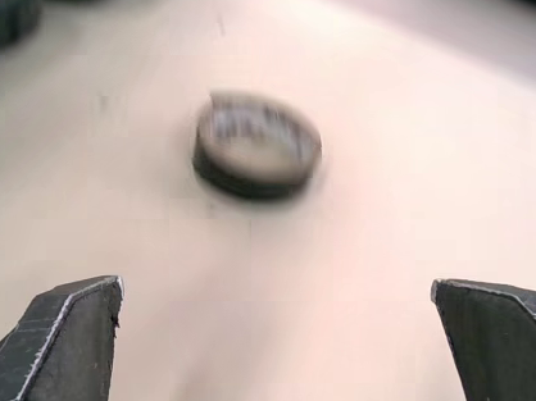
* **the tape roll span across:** 0.051m.
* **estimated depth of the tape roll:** 0.206m.
